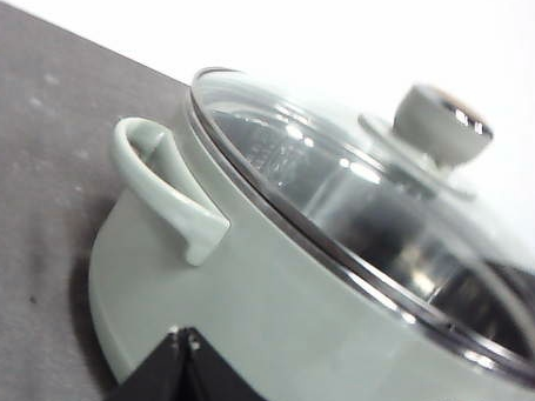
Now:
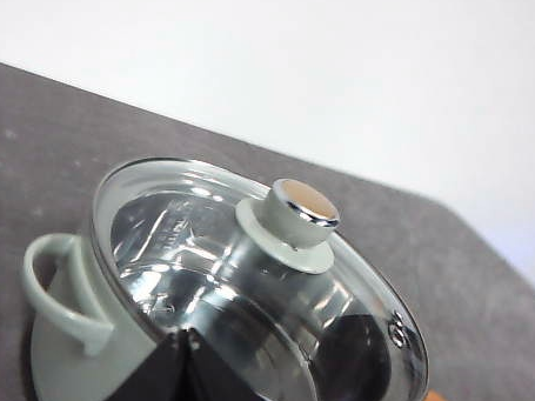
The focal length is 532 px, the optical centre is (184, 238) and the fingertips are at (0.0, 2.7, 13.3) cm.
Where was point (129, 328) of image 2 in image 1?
[253, 223]
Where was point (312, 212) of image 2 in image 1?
[466, 116]
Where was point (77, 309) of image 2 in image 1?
[182, 193]
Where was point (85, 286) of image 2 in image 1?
[186, 175]
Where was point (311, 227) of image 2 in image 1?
[463, 133]
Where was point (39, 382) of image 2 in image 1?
[102, 311]
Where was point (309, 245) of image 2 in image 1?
[456, 160]
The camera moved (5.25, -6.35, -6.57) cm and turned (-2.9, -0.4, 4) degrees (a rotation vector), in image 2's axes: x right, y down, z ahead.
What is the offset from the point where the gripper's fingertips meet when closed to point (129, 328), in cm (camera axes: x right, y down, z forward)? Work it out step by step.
In image 1: (253, 223)
Lens distortion: small
Without the rotation = (253, 223) rotated by (2.9, 0.4, -4) degrees = (255, 191)
Disparity in y = 191 - 328 = -137 px
Pixels from centre = 191 - 238 = -47 px
Depth = (focal length * move down - pixels from centre * move ahead) / disparity = (532 * (-6.35) - (-47) * (-6.57)) / (-137) = (-3378.2 - 308.79) / (-137) = -3686.99 / (-137) = 26.9 cm
Right of the camera = (x - centre x) * depth / focal length = (129 - 184) * 26.9 / 532 = -2.8 cm
Down from the camera = (y - centre y) * depth / focal length = (328 - 238) * 26.9 / 532 = 4.6 cm
Offset = (right, down, depth) - fingertips = (-2.8, 4.6, 26.9) - (0.0, 2.7, 13.3) = (-2.8, 1.9, 13.6) cm
Would closing now pinch that exact spot? no
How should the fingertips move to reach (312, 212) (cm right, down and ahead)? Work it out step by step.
In image 1: (466, 116)
Lens distortion: small
Without the rotation = (466, 116) rotated by (2.9, 0.4, -4) degrees = (464, 67)
Disparity in x = 464 - 312 = 152 px
Pixels from centre = 464 - 184 = 280 px
Depth = (focal length * move right - pixels from centre * move ahead) / disparity = (532 * 5.25 - 280 * (-6.57)) / 152 = (2793 - (-1839.6)) / 152 = 4632.6 / 152 = 30.5 cm
Right of the camera = (x - centre x) * depth / focal length = (312 - 184) * 30.5 / 532 = 7.3 cm
Down from the camera = (y - centre y) * depth / focal length = (212 - 238) * 30.5 / 532 = -1.5 cm
Offset = (right, down, depth) - fingertips = (7.3, -1.5, 30.5) - (0.0, 2.7, 13.3) = (7.3, -4.2, 17.2) cm
Would closing now pinch that exact spot? no
